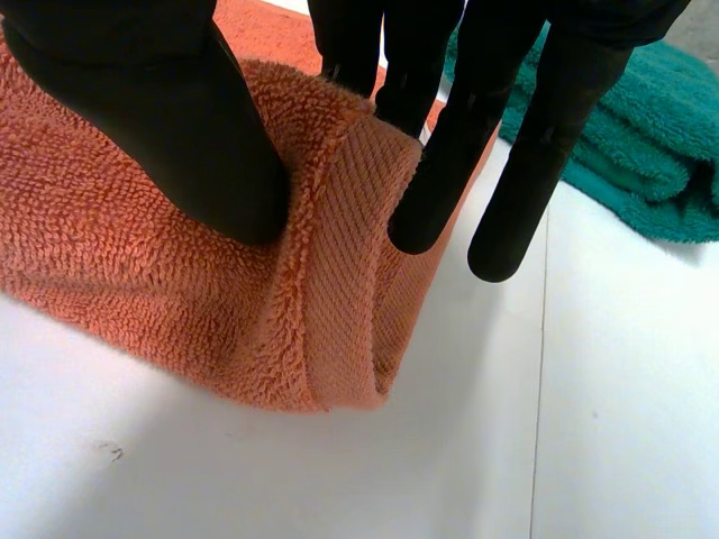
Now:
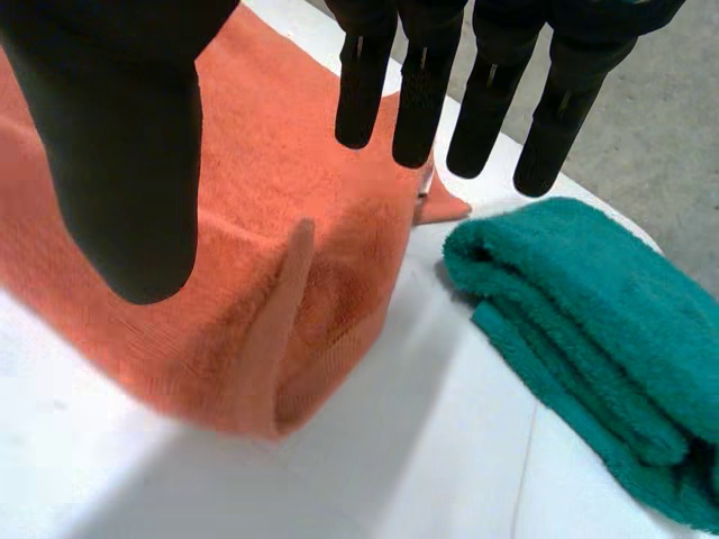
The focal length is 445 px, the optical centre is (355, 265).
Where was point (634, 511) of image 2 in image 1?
[646, 245]
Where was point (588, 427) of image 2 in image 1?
[598, 187]
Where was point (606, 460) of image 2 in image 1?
[617, 212]
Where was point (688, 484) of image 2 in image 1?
[690, 208]
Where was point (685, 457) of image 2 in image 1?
[687, 185]
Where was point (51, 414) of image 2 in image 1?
hidden
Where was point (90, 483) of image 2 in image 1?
hidden
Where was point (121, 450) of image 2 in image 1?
hidden
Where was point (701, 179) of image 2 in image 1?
out of view
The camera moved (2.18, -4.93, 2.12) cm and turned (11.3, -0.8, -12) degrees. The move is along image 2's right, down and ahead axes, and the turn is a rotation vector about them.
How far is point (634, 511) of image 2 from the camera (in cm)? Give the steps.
Same point in image 1: (646, 245)
Lens distortion: small
Without the rotation = (646, 245) rotated by (-11.3, 0.8, 12) degrees = (651, 397)
Shift in y = 397 - 511 = -114 px
Pixels from centre = 397 - 265 = 132 px
Depth = (focal length * move down - pixels from centre * move ahead) / shift = (445 * (-4.93) - 132 * 2.12) / (-114) = (-2193.85 - 279.84) / (-114) = -2473.69 / (-114) = 21.7 cm
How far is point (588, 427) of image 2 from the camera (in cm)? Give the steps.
Same point in image 1: (598, 187)
Lens distortion: small
Without the rotation = (598, 187) rotated by (-11.3, 0.8, 12) degrees = (607, 328)
Shift in y = 328 - 427 = -99 px
Pixels from centre = 328 - 265 = 63 px
Depth = (focal length * move down - pixels from centre * move ahead) / shift = (445 * (-4.93) - 63 * 2.12) / (-99) = (-2193.85 - 133.56) / (-99) = -2327.41 / (-99) = 23.5 cm
